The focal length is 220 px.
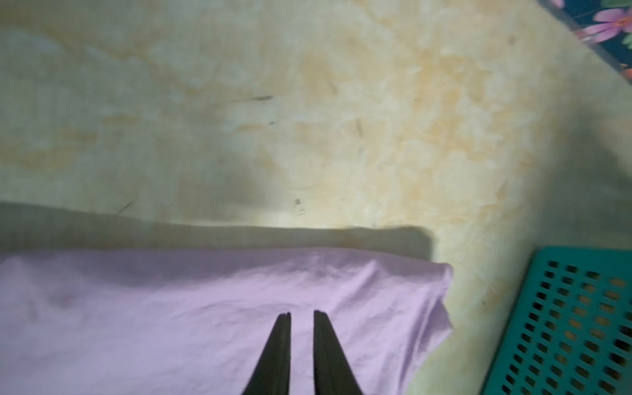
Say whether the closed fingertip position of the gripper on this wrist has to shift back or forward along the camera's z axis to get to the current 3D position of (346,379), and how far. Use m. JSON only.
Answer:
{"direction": "back", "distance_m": 0.035}

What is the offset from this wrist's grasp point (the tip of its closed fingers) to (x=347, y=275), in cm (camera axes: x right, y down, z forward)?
(2.3, -0.6, 4.0)

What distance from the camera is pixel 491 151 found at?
0.196 m

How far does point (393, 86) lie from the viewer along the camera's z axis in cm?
15.1

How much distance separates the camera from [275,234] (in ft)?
0.445

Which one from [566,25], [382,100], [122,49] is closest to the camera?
[122,49]

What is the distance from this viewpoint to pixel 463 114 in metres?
0.180

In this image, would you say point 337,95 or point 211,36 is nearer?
point 211,36

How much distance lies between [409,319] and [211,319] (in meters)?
0.129

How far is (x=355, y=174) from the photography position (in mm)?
150

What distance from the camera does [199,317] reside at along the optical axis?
12.1 cm

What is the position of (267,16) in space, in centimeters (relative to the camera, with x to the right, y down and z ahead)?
(-2.2, -9.1, 11.9)

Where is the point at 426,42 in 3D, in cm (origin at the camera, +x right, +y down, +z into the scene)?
(8.4, -10.4, 15.8)

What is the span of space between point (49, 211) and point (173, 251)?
0.052m

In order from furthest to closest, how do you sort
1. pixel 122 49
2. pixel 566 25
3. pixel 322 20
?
pixel 566 25 → pixel 322 20 → pixel 122 49

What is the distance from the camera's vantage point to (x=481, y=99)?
185 millimetres

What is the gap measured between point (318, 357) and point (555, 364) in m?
0.259

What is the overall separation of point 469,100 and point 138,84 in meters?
0.226

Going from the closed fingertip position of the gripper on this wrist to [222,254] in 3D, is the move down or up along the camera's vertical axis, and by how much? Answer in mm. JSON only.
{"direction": "up", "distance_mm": 21}

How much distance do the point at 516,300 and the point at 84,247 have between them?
375 millimetres

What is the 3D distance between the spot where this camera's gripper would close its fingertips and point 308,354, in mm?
67

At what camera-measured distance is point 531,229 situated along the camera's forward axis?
23.5 centimetres

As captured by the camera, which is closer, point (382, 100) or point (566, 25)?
point (382, 100)

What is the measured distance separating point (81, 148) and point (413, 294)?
198 mm

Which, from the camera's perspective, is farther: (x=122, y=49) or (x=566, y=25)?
(x=566, y=25)

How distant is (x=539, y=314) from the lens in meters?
0.211

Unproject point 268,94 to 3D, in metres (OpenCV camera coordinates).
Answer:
(-0.023, -0.054, 0.124)
